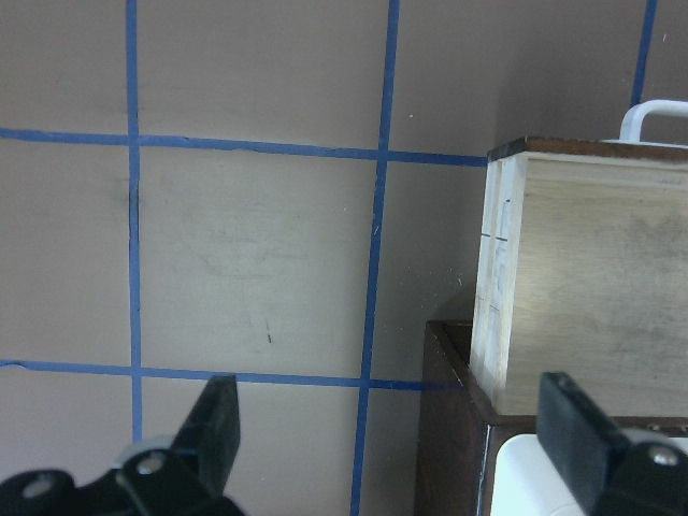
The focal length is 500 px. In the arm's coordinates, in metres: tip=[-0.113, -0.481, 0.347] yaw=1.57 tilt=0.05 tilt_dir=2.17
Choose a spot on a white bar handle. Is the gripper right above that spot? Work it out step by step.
White bar handle: pixel (672, 108)
Going straight down, the gripper lands at: (358, 233)
Gap right in the picture: about 0.209 m
Gap up in the picture: about 0.102 m
Picture right, in the arm's axes = (cos(yaw), sin(yaw)) = (cos(1.57), sin(1.57)) = (0.001, 1.000)
Picture up, in the arm's axes = (-sin(yaw), cos(yaw)) = (-1.000, 0.001)
Move = gap right * picture right + gap up * picture up = 0.209 * (0.001, 1.000) + 0.102 * (-1.000, 0.001) = (-0.102, 0.209) m
Goal = tip + move = (-0.113, -0.481) + (-0.102, 0.209) = (-0.215, -0.272) m
Distance to move = sqrt((-0.102)^2 + 0.209^2) = 0.233 m
Lined up (within 0.02 m)? 0.233 >= 0.02, so no
